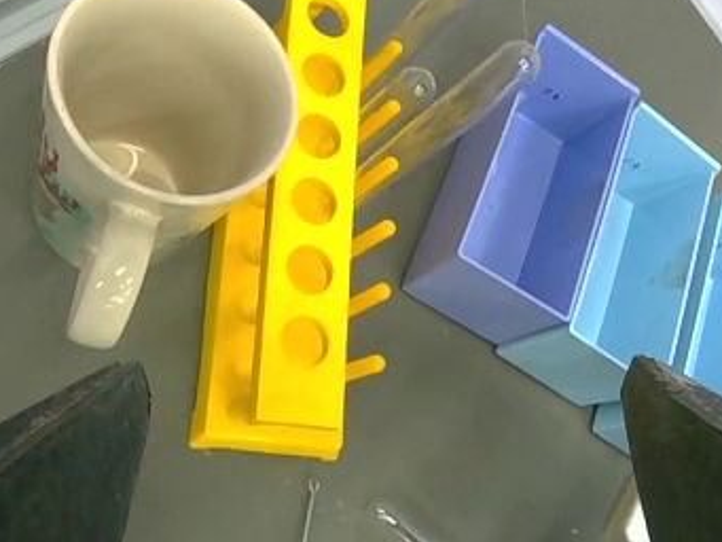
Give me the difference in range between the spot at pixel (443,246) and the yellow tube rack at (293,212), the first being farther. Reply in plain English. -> Approximately 0.089 meters.
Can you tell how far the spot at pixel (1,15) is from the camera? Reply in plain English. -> I'd say 0.461 meters.
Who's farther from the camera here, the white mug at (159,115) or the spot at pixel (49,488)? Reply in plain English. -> Probably the white mug at (159,115).
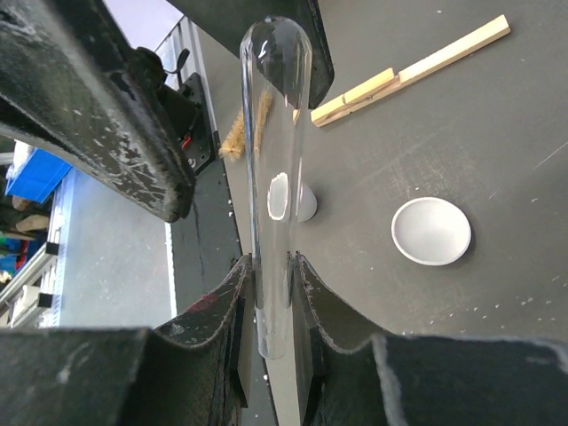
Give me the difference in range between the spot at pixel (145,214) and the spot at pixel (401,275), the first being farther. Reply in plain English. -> Approximately 0.281 meters.
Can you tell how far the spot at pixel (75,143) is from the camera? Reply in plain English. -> I'd say 0.071 meters.
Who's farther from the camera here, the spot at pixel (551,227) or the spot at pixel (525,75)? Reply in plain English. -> Probably the spot at pixel (525,75).
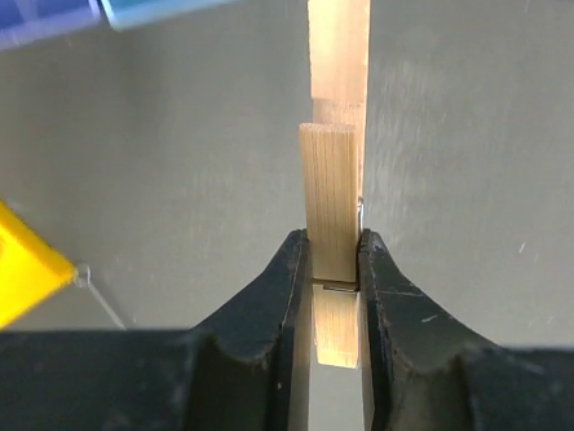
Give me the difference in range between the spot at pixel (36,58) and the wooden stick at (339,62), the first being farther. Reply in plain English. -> Approximately 0.133 meters.
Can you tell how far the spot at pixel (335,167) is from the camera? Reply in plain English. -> I'd say 0.121 meters.
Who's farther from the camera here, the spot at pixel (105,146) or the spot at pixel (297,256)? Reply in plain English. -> Probably the spot at pixel (105,146).
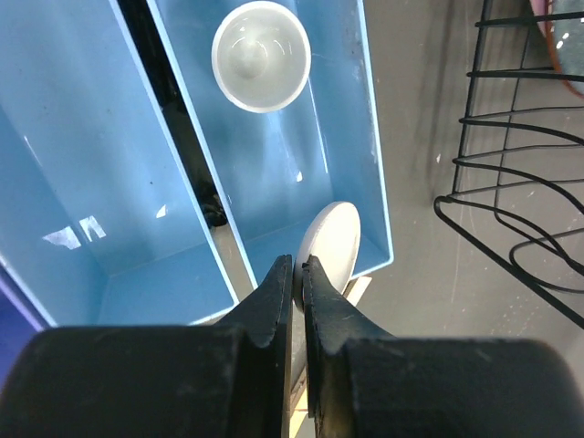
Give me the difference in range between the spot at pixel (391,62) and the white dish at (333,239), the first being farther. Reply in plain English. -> Approximately 0.063 meters.
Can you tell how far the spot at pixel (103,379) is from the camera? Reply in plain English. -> I'd say 0.032 meters.
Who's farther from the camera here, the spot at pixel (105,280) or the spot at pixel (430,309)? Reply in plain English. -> Probably the spot at pixel (430,309).
